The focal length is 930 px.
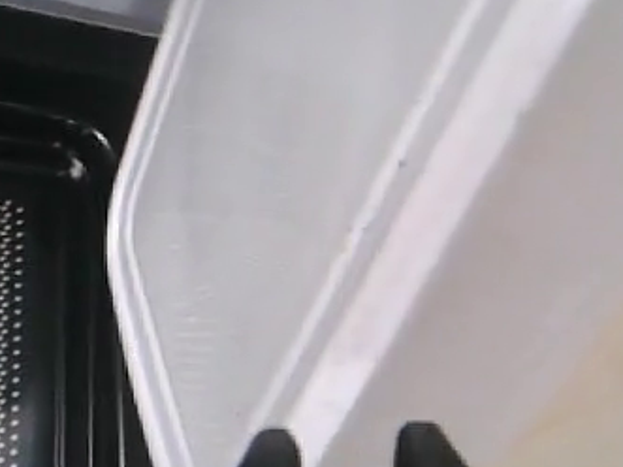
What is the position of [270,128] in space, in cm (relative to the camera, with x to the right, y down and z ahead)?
(-0.9, -2.2, 19.8)

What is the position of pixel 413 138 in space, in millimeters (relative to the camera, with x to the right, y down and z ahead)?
(16, -15, 146)

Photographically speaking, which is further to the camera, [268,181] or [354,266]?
[268,181]

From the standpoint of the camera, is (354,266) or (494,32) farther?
(354,266)

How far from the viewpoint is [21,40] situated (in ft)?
0.974

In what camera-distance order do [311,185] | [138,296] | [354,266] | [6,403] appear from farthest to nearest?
[6,403], [138,296], [311,185], [354,266]

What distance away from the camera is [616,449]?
180 mm

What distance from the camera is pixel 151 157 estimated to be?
0.257 meters

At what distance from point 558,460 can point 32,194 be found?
18.8 centimetres

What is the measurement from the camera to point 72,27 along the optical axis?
306 mm

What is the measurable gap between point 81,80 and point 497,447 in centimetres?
17.9

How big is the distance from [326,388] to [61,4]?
199 millimetres

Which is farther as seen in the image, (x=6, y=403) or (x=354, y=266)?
(x=6, y=403)

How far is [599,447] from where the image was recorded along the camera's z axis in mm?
184

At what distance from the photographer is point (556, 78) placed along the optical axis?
13.0cm

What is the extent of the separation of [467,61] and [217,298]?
3.69 inches

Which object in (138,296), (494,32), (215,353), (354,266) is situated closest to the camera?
(494,32)

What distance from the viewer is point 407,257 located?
145 mm

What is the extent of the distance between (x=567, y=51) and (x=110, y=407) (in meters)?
0.207

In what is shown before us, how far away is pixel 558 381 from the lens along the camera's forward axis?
0.643 ft

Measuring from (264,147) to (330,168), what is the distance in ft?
0.097

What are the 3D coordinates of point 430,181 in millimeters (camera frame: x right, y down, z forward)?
(18, -8, 139)

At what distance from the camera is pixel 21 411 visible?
0.288m
